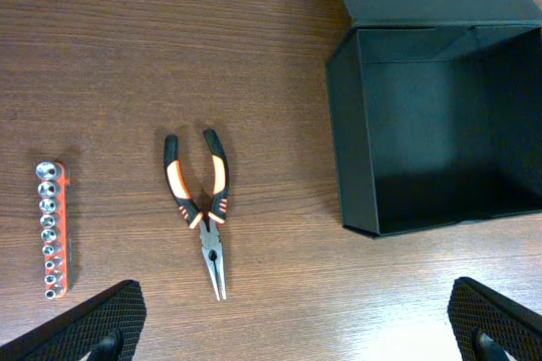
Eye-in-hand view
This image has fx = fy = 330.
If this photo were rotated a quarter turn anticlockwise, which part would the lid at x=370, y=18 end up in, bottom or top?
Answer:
top
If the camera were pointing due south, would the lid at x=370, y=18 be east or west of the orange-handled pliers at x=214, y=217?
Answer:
west
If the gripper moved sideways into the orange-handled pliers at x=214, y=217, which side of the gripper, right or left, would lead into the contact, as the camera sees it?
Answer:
left
